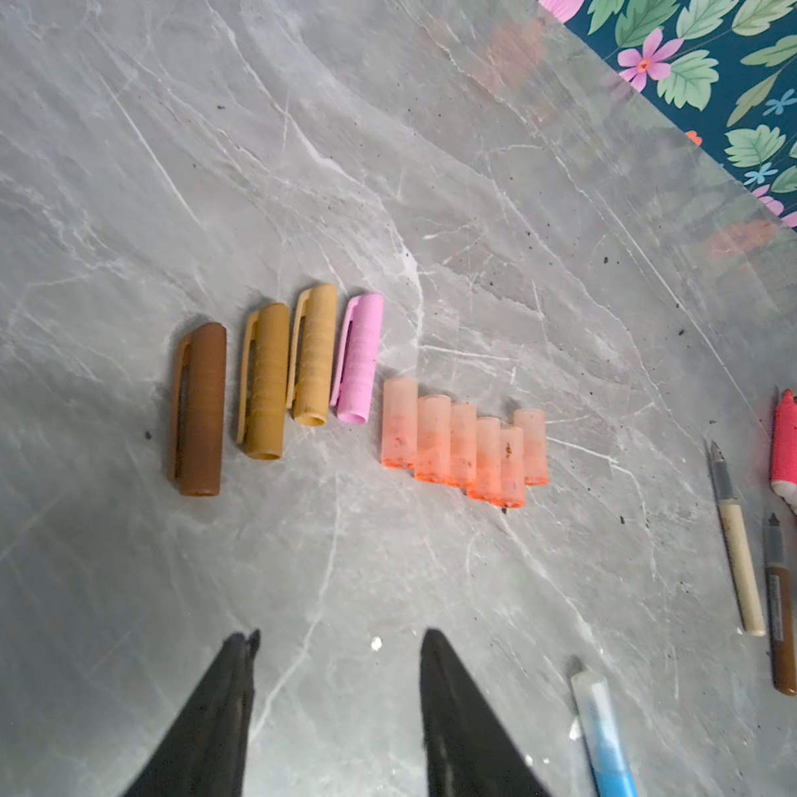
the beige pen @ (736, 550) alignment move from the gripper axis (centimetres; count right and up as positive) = (27.2, -13.7)
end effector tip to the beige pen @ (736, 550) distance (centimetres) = 34.8
